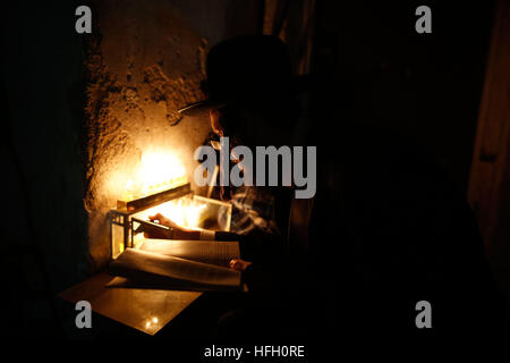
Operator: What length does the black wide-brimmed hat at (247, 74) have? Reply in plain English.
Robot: I make the black wide-brimmed hat at (247, 74) about 34.7 centimeters.
